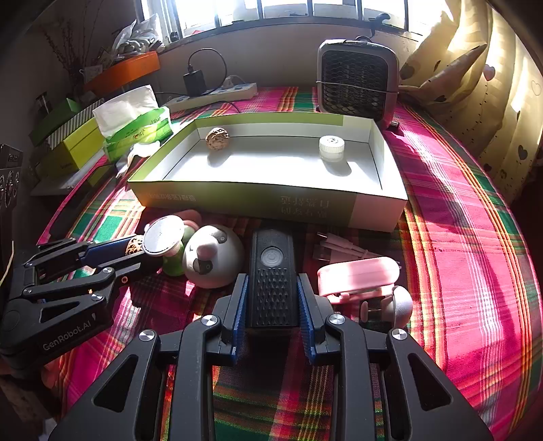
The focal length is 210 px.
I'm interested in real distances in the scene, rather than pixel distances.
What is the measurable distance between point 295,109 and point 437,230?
0.305m

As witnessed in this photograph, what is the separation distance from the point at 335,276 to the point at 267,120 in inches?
8.33

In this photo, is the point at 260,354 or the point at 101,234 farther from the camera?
the point at 101,234

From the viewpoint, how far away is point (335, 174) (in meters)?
0.191

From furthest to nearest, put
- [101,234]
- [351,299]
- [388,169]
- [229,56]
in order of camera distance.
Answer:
[229,56] > [101,234] > [388,169] > [351,299]

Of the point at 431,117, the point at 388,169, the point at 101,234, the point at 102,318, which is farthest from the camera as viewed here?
the point at 431,117

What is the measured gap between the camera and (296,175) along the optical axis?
196mm

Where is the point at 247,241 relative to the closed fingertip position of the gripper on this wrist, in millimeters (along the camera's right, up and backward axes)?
(-17, 26, -25)

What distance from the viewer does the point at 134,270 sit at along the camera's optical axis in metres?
0.113

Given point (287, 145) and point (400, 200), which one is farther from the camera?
point (287, 145)

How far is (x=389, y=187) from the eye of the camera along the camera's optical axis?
0.151 m

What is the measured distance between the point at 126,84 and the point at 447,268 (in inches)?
30.48

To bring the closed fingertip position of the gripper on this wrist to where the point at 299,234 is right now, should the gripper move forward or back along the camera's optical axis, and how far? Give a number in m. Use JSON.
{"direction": "forward", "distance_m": 0.024}

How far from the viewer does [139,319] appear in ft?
0.391

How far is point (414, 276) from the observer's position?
0.118m

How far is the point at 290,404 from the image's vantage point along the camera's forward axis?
0.081 m

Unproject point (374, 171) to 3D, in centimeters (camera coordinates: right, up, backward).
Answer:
(10.7, 5.7, -18.9)

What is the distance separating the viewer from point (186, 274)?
0.410 ft

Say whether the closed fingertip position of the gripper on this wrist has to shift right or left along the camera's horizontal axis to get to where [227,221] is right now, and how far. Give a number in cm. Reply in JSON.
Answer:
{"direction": "left", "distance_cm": 3.6}

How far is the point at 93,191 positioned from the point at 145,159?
10.8 centimetres

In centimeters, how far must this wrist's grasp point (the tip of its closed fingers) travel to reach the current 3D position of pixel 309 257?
3.2

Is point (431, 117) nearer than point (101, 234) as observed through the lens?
No

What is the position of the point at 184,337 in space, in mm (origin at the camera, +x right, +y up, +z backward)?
(-32, -41, -67)

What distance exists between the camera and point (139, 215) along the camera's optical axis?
0.190m

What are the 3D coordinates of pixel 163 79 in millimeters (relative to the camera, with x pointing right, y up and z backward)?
(-367, 512, -516)

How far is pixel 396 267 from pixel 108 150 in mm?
418

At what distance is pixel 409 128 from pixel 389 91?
11.4cm
